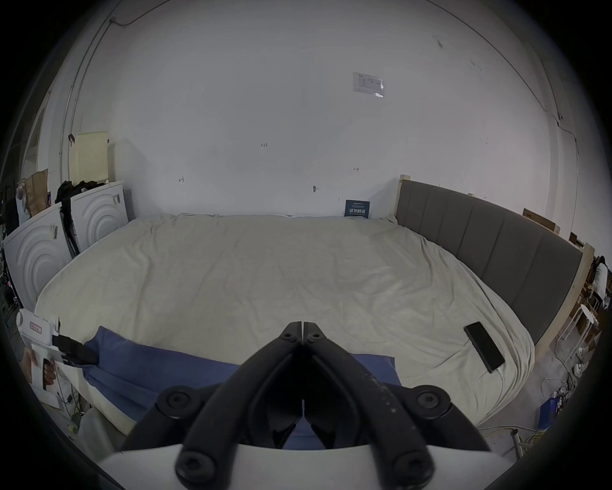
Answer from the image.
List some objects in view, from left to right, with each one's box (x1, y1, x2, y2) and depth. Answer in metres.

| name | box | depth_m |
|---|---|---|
| beige bed sheet | [36, 215, 534, 425] | 0.451 |
| blue box | [344, 200, 370, 219] | 1.213 |

